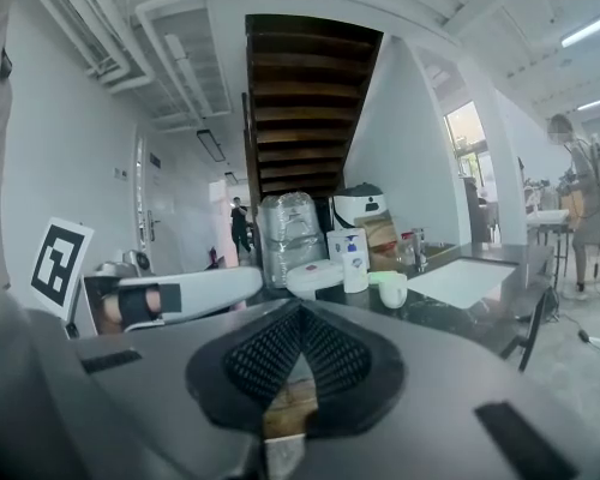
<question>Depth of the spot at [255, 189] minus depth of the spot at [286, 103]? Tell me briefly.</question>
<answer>0.82 m behind.</answer>
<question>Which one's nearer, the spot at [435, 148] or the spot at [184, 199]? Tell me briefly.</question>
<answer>The spot at [435, 148], by the look of it.</answer>
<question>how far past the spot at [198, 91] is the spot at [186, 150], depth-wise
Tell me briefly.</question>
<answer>by 1.22 m</answer>
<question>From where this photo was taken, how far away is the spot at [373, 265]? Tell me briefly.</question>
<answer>Roughly 1.35 m.</answer>
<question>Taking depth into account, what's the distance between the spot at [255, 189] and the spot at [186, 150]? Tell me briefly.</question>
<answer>That's roughly 1.56 m.</answer>
